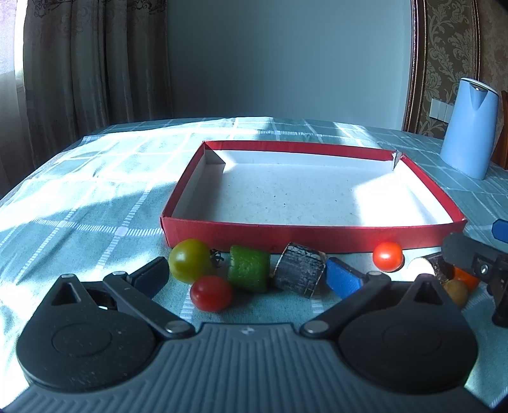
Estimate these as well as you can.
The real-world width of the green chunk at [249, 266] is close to 0.027m.
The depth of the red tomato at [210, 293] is 0.140m.
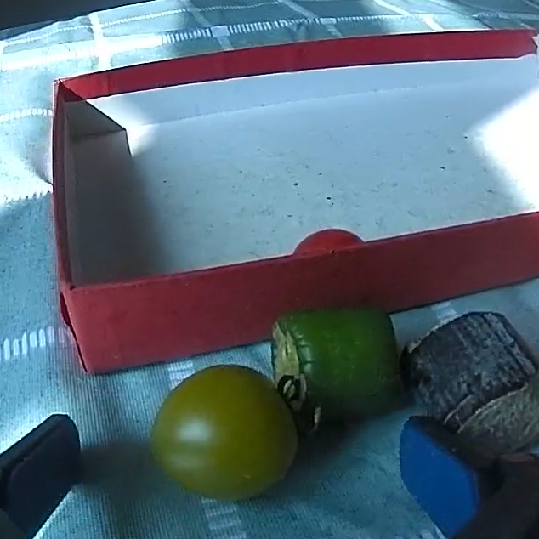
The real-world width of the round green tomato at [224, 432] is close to 0.032m.
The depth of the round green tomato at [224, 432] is 0.142m.
